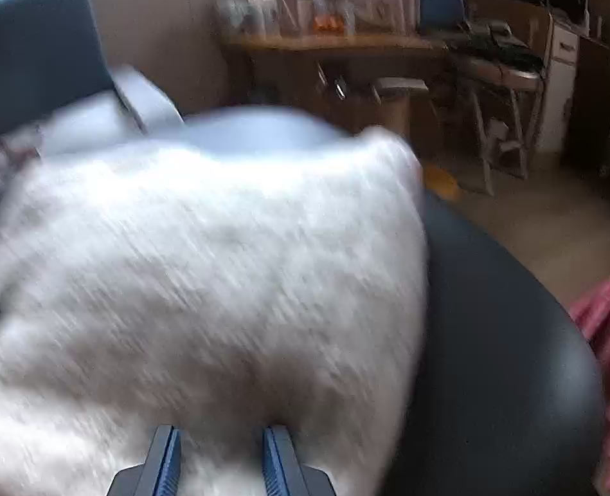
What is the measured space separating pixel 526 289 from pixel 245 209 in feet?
0.682

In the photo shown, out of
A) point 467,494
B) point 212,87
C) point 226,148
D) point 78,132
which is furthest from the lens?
point 212,87

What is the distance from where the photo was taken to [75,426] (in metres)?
0.101

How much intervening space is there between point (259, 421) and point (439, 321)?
153mm

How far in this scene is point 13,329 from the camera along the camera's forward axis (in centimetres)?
12.9

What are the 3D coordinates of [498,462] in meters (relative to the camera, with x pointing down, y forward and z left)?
(0.095, 0.158, -0.101)

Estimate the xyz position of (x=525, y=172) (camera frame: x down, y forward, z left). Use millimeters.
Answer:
(-383, 1576, -997)

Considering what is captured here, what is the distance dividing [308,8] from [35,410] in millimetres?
1174

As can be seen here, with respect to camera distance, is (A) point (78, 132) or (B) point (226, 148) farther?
(A) point (78, 132)

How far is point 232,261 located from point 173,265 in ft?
0.073

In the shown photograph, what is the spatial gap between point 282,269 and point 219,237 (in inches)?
1.19

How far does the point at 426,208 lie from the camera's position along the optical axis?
32.6 centimetres

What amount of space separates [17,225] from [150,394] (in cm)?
14.4

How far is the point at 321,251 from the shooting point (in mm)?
147

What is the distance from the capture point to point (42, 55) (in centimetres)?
74.0

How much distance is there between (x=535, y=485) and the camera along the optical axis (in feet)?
0.487

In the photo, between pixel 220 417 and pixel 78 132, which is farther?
pixel 78 132

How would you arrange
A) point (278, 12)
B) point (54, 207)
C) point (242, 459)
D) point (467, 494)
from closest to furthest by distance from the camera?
point (242, 459), point (467, 494), point (54, 207), point (278, 12)

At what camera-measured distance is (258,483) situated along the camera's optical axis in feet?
0.315

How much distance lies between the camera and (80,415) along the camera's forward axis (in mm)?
105

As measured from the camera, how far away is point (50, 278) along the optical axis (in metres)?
0.146

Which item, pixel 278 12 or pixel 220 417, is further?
pixel 278 12

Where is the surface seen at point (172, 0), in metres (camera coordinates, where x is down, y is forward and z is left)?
(-0.825, 1.058, 0.360)
